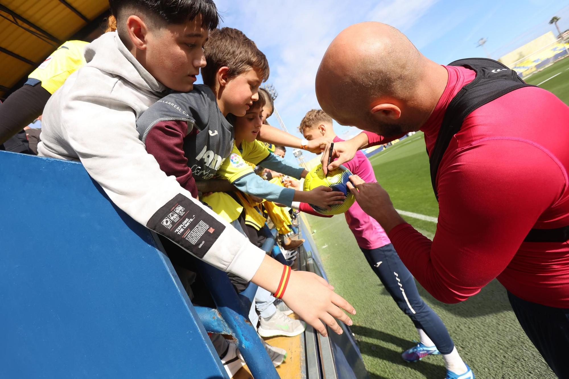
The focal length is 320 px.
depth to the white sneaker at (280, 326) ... 137.7 centimetres
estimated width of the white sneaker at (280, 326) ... 10.5 centimetres
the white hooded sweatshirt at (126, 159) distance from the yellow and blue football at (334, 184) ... 77.3 centimetres
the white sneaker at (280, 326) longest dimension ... 19.9 centimetres
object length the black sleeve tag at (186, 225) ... 12.7 centimetres
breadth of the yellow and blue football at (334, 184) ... 20.6 centimetres
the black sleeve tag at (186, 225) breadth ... 8.4 centimetres
